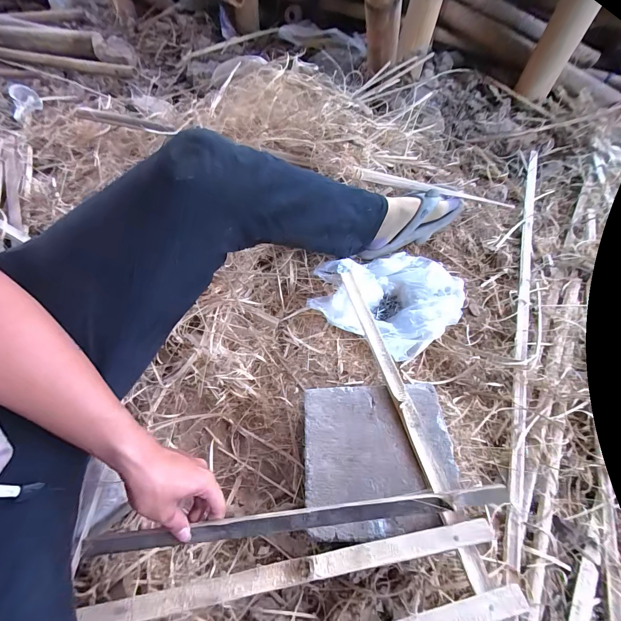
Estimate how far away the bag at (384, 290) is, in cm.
61.7
